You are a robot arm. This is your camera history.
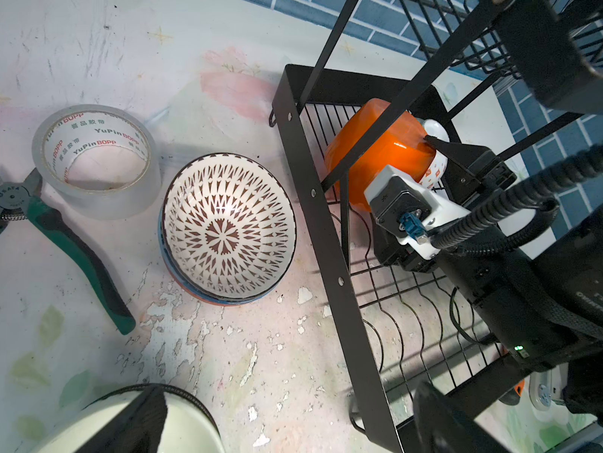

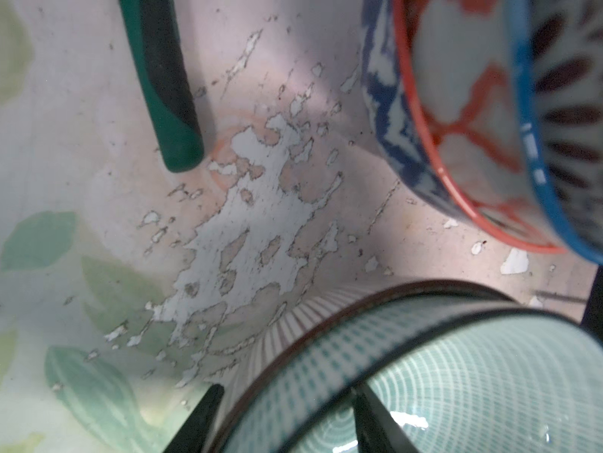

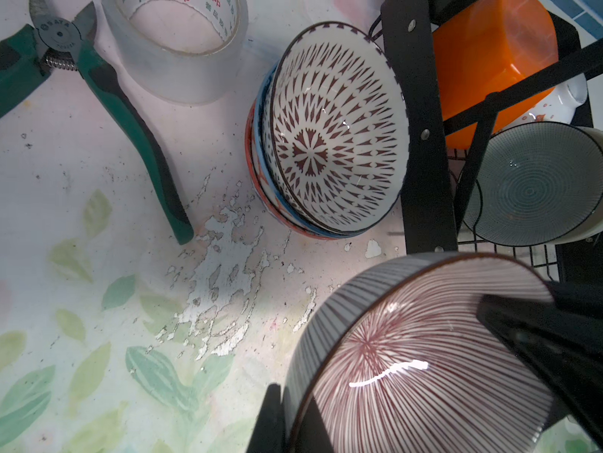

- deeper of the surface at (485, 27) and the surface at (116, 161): The surface at (485, 27)
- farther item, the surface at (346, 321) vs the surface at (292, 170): The surface at (292, 170)
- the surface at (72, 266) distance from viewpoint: 0.161 metres
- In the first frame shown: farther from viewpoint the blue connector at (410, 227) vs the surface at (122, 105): The surface at (122, 105)
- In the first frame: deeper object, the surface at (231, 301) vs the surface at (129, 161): The surface at (129, 161)
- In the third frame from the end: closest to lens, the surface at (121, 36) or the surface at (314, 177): The surface at (314, 177)
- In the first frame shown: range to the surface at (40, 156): 0.203 metres
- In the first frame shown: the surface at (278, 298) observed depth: 0.288 metres
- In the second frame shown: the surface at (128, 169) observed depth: 0.090 metres
